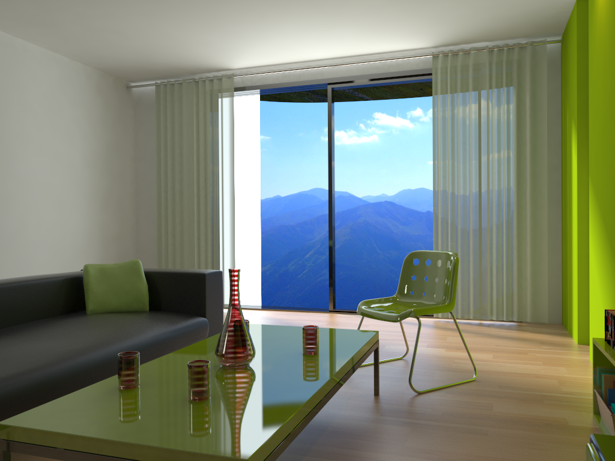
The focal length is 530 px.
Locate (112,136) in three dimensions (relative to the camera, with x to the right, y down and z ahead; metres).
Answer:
(-2.20, -1.06, 6.01)

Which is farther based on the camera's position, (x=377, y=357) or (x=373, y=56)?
(x=373, y=56)

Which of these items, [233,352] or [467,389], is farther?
[467,389]

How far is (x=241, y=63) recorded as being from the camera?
558cm

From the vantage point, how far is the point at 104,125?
5.88 meters

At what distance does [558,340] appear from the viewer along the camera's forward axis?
167 inches

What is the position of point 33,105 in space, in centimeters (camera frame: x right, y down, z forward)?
(-255, -116, 496)

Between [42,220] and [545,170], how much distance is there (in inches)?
185

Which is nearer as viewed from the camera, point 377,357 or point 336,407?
point 336,407

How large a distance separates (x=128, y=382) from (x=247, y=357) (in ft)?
1.54

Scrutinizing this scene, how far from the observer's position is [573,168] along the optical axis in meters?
4.25

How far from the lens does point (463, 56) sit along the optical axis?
5058mm

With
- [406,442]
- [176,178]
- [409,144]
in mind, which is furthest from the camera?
[409,144]

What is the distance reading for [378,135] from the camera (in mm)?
11658

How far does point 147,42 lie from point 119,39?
0.25 m

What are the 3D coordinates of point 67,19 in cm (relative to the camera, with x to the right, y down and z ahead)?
(-197, -174, 438)

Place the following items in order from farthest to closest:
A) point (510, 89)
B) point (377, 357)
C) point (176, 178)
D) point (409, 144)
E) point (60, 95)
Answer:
point (409, 144) > point (176, 178) > point (60, 95) > point (510, 89) > point (377, 357)

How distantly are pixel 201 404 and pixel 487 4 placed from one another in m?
3.78

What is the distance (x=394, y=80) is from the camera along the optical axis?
17.8ft

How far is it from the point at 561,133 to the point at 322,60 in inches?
95.7

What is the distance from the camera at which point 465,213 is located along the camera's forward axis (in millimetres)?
5077

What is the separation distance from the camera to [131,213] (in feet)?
20.7

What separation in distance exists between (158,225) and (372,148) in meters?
6.59
